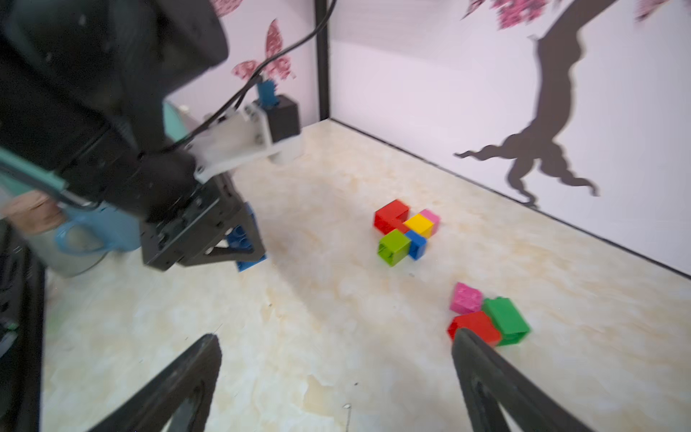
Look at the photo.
If the green brick located at [500, 309] slid a bit leftward in the camera's view, would the room between it and the gripper become smaller or larger?
Answer: smaller
With y growing downward, would a filter keeping objects whose y is smaller than the y of the blue brick located at [418, 242] keep the green brick located at [500, 309]?
Answer: no
